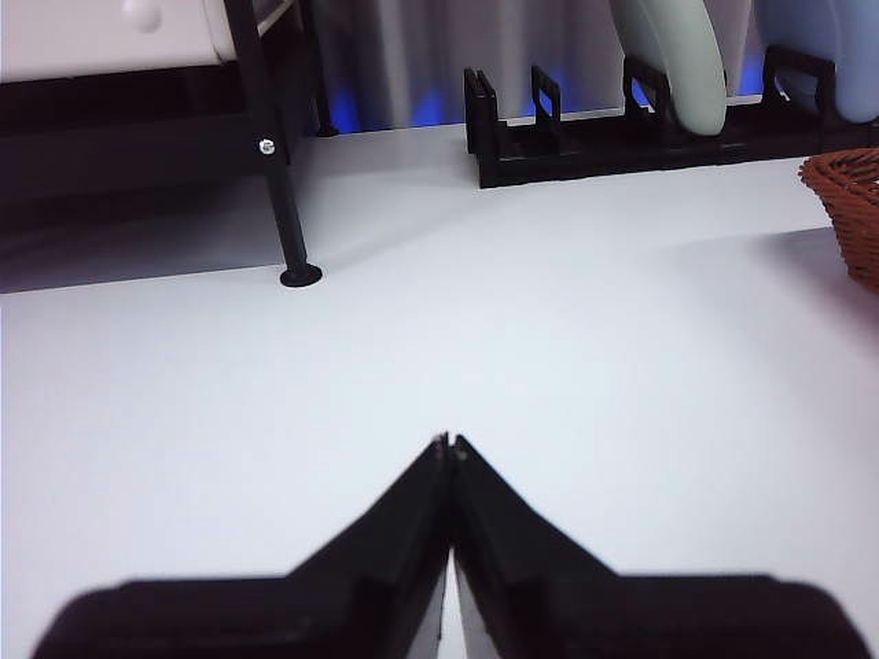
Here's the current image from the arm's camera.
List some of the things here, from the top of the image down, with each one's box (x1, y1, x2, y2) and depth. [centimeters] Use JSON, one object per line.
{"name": "black metal rack", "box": [0, 0, 338, 287], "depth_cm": 35.4}
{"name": "white plastic container", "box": [0, 0, 294, 82], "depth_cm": 32.7}
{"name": "black metal rack", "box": [464, 45, 879, 188], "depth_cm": 58.5}

